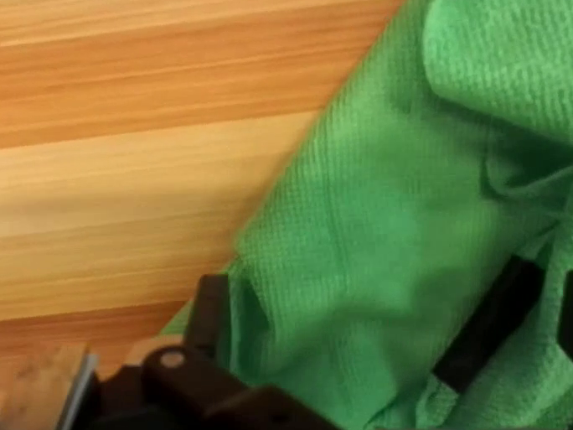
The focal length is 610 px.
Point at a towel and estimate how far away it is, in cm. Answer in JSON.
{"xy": [508, 140], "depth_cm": 18.7}
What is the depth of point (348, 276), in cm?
19.8
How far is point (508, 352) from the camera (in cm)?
20.0
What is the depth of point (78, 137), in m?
0.198
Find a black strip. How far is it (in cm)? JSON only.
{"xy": [513, 295], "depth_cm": 19.7}
